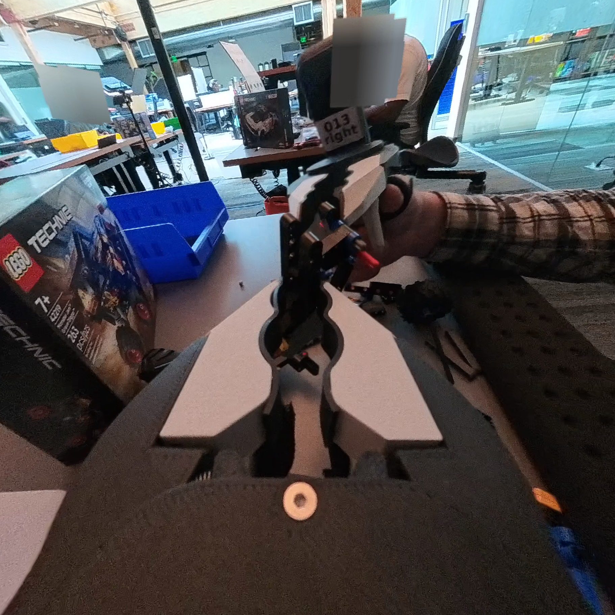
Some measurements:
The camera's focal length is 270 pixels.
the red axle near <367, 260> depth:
0.143 m
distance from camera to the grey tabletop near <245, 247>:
0.529 m
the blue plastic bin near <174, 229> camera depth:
0.391 m
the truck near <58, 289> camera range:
0.193 m
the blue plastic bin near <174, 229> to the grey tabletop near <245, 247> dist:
0.155 m
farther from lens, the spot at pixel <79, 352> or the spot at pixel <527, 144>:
the spot at pixel <527, 144>
